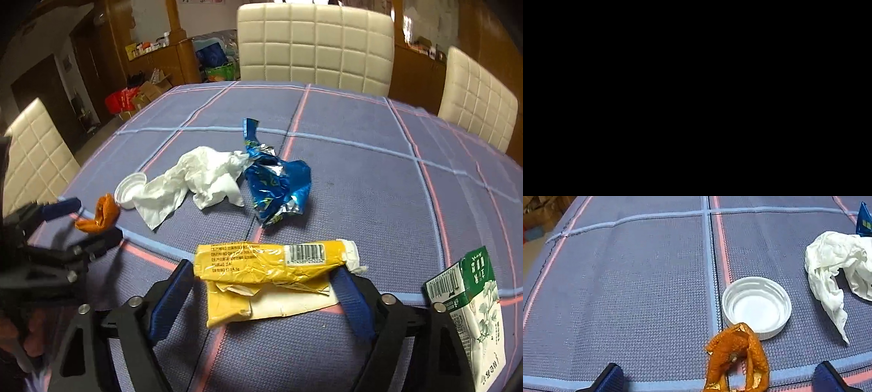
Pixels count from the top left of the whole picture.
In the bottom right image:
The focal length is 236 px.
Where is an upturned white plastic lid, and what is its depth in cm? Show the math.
Pixel: (756, 308)
Edges: (724, 290), (788, 320)
Size in pixels = √((788 − 724)² + (320 − 290)²) = 71 px
Physical size ≈ 4.0 cm
Depth = focal length × physical size ÷ size in pixels = 236 × 4.0 ÷ 71 = 13.3 cm
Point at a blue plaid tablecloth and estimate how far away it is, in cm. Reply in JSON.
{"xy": [651, 270], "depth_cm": 16.4}
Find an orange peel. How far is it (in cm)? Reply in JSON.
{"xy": [734, 377], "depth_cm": 11.7}
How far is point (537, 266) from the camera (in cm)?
17.5
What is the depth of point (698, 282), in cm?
15.6
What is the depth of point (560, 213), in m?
1.64
